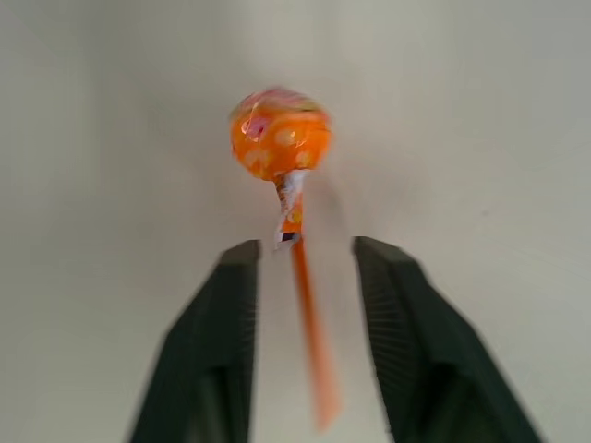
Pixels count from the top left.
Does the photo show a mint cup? no
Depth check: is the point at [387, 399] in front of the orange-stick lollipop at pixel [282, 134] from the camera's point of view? yes
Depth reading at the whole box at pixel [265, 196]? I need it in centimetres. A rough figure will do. whole box not found
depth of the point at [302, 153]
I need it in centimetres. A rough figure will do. 10
